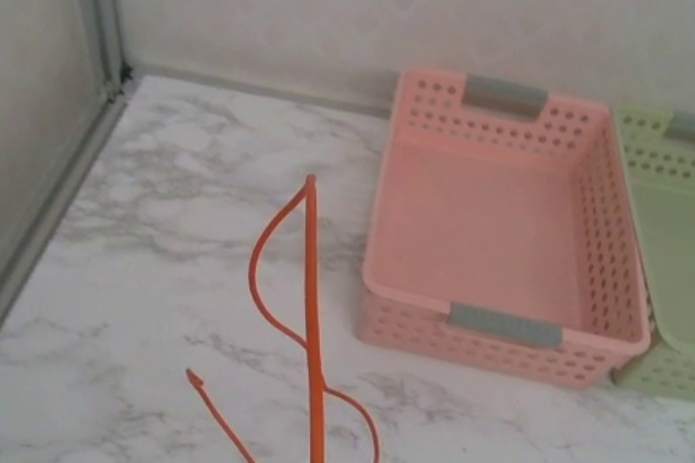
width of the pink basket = 232 mm.
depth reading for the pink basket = 574 mm.
